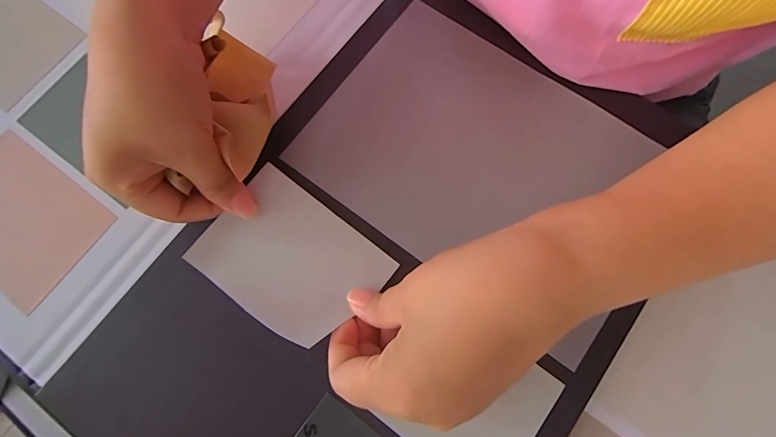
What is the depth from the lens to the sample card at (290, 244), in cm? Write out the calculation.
Edges: (222, 213), (351, 316)
Real size parallel to the image plane ≈ 10.4 cm
Size in pixels = √((351 - 222)² + (316 - 213)²) = 165 px
Focal length ≈ 400 px
Distance from the camera = focal length × real size / size in pixels = 400 × 10.4 / 165 = 25.2 cm
